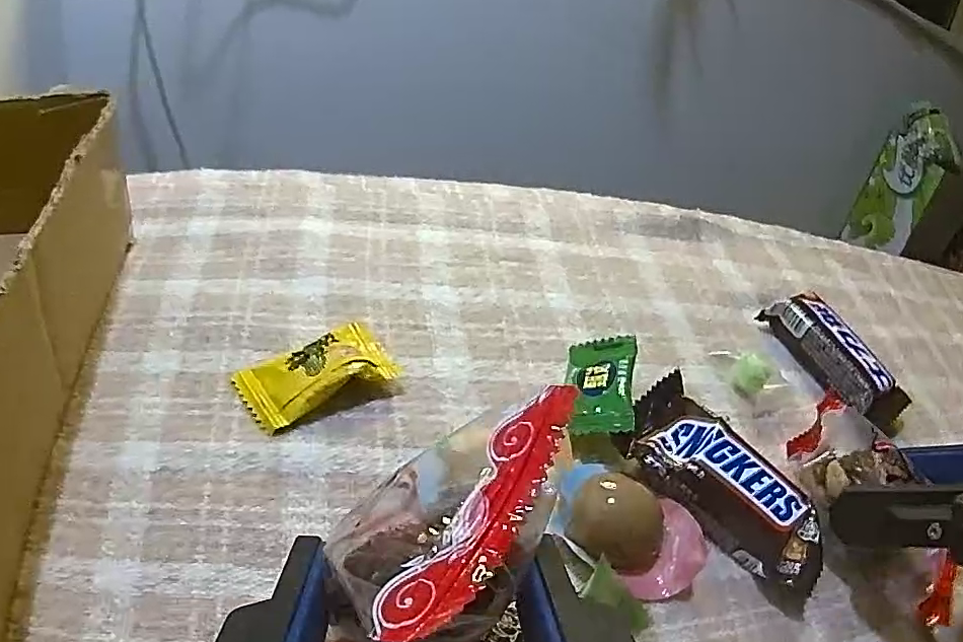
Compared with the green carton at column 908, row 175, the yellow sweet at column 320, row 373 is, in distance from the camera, closer.
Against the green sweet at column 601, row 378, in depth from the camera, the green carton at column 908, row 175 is farther.
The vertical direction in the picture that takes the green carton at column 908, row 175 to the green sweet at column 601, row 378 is down.
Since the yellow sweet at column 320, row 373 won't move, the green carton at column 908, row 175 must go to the left in the image to meet it.
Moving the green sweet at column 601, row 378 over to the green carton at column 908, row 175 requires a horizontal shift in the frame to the right.
